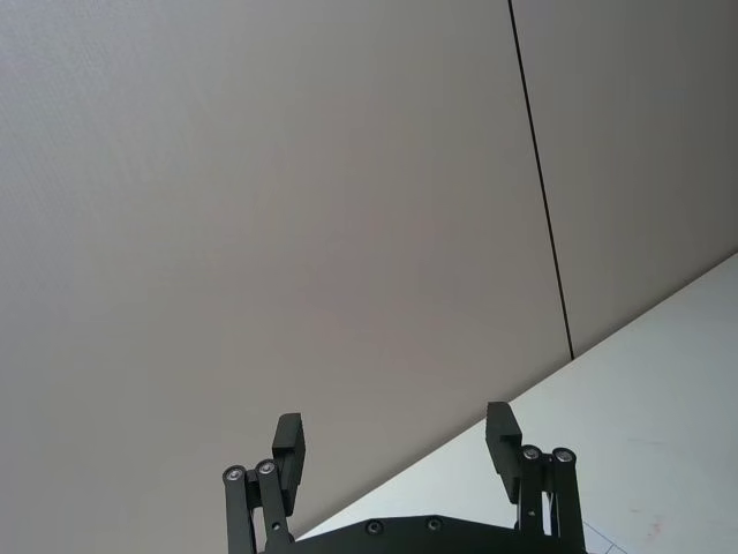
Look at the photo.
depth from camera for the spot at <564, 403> About 44.1 centimeters
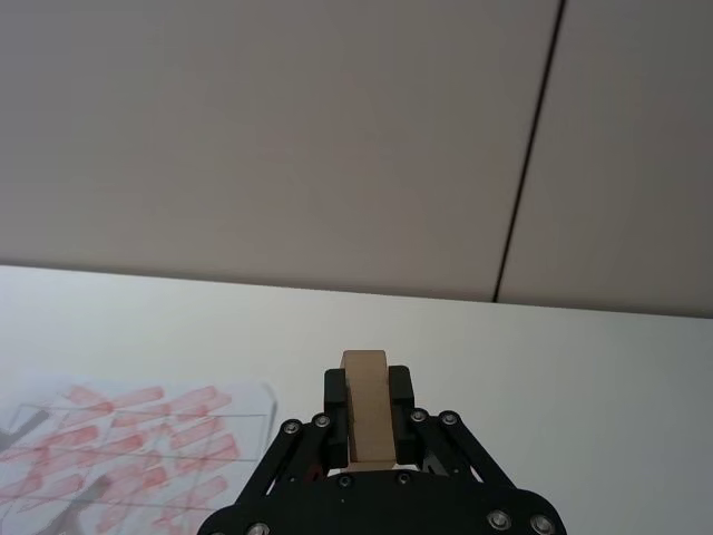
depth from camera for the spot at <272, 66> About 29.7 centimeters
